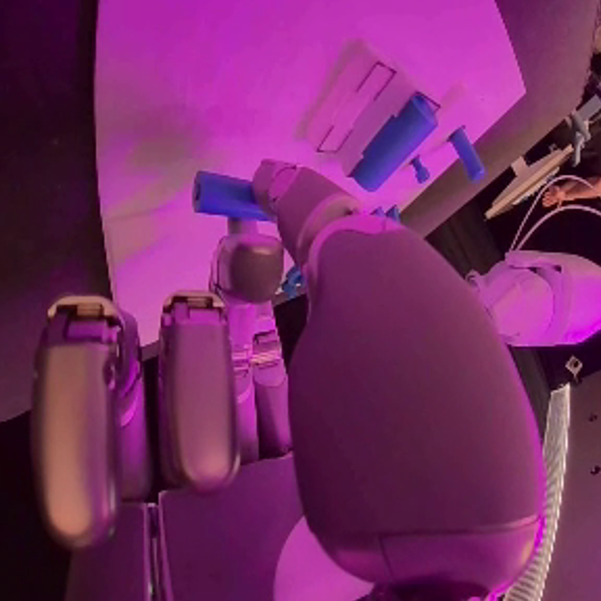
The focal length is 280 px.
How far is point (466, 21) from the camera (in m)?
0.122
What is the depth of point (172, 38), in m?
0.074
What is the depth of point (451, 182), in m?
0.429
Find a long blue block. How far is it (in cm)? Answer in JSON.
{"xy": [397, 140], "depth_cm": 15.3}
